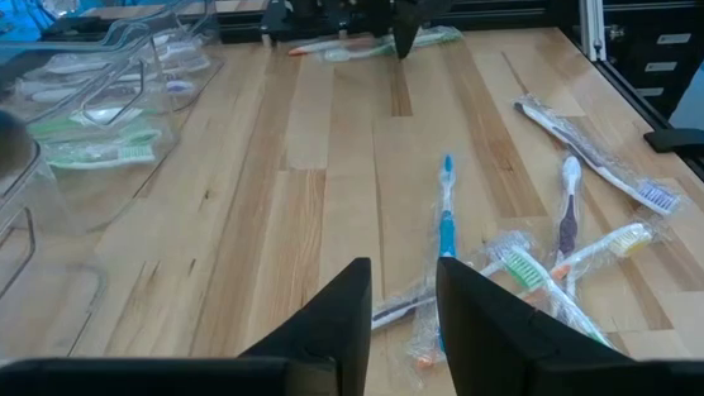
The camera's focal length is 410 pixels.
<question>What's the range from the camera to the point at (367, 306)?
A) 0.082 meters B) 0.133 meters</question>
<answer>A) 0.082 meters</answer>
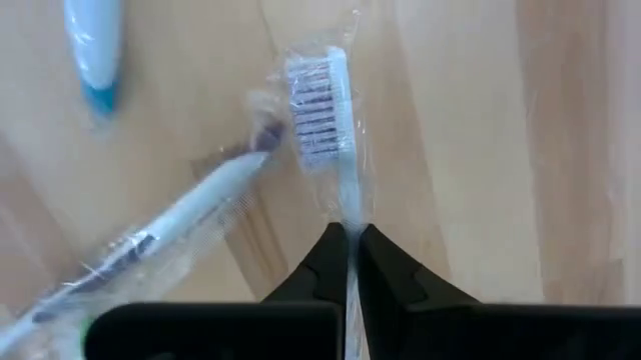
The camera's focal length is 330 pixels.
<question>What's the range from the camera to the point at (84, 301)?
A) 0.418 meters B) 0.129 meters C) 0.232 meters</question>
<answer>B) 0.129 meters</answer>
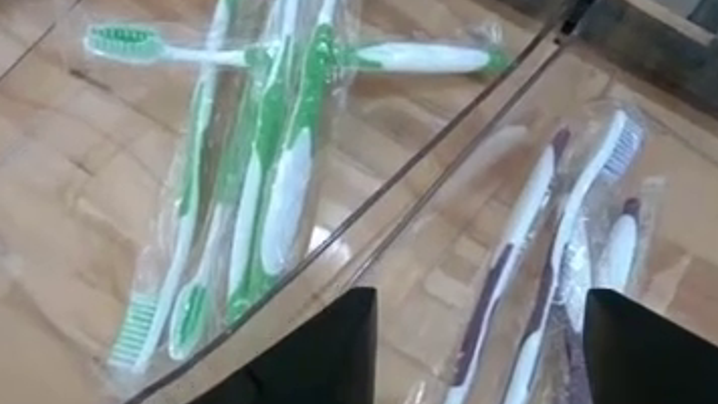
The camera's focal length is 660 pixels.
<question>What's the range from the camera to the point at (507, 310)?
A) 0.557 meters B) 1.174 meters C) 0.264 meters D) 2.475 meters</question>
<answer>C) 0.264 meters</answer>
